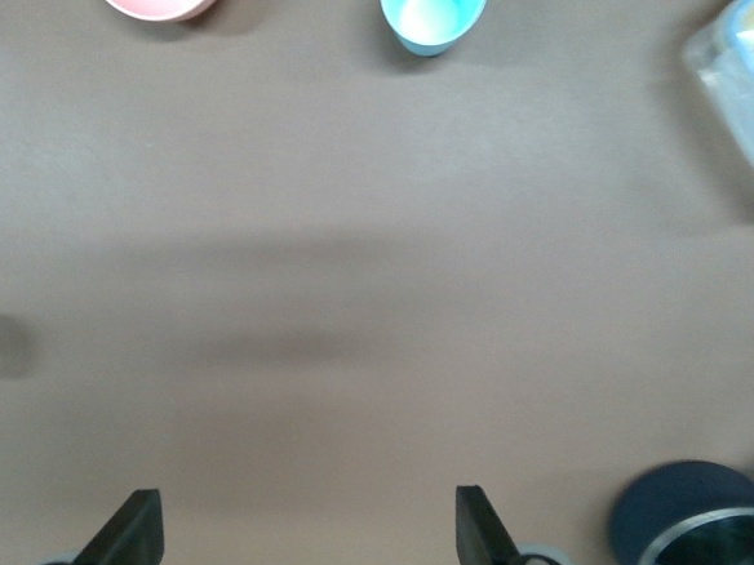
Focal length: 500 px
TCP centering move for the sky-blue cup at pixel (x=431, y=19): 0.090 m right, 0.281 m up
